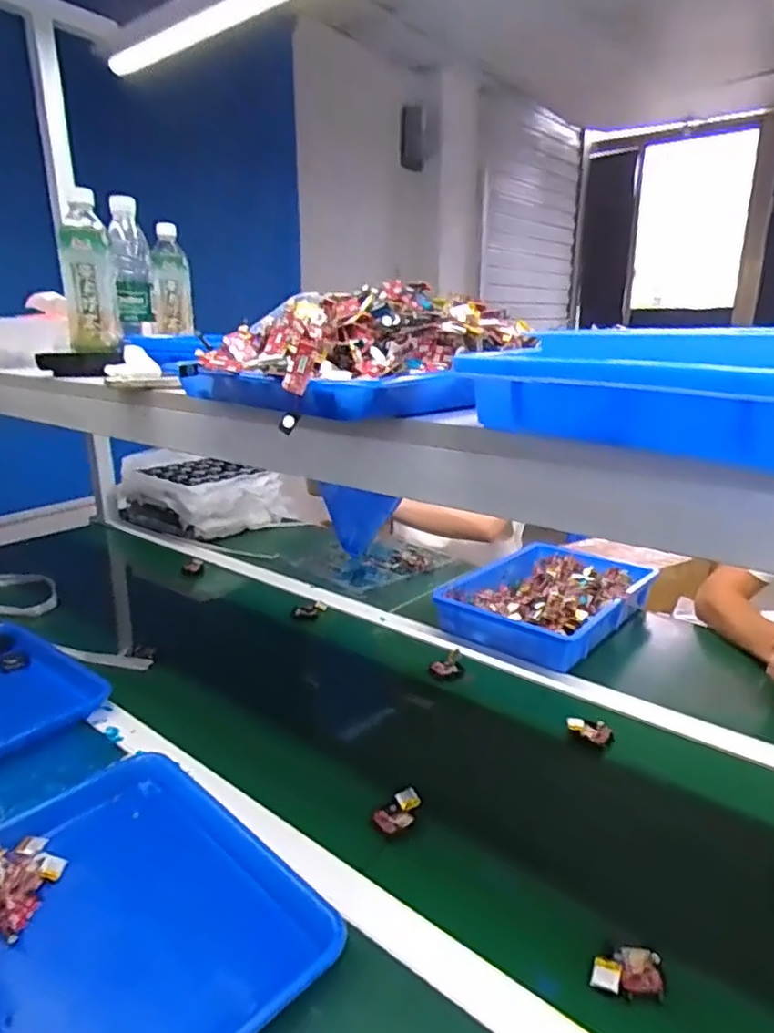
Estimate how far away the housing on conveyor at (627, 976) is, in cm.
49.0
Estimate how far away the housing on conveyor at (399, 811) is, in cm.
64.9
